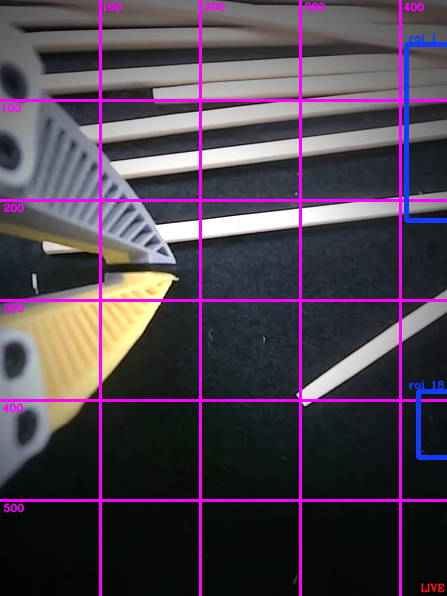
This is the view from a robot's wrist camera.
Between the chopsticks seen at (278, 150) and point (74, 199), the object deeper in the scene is the chopsticks seen at (278, 150).
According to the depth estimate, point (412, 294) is 6 inches from the camera.
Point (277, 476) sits 5 inches from the camera.
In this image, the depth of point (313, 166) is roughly 6 inches.
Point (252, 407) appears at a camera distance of 5 inches.
